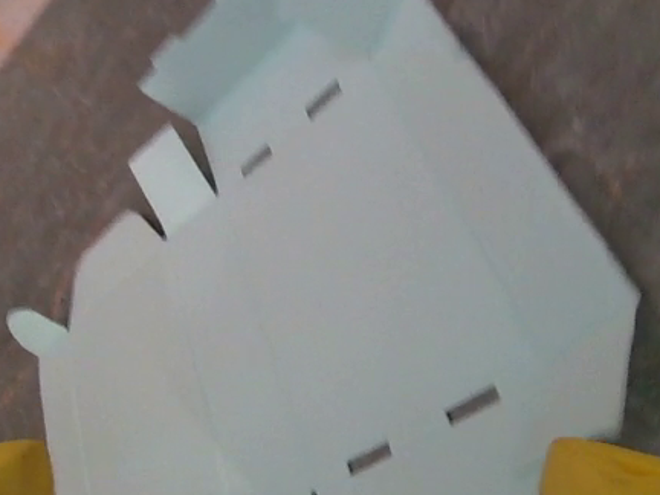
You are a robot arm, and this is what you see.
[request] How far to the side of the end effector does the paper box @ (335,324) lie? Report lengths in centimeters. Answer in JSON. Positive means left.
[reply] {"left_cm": -1.6}
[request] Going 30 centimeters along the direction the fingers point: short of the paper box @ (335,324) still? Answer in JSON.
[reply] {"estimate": false}
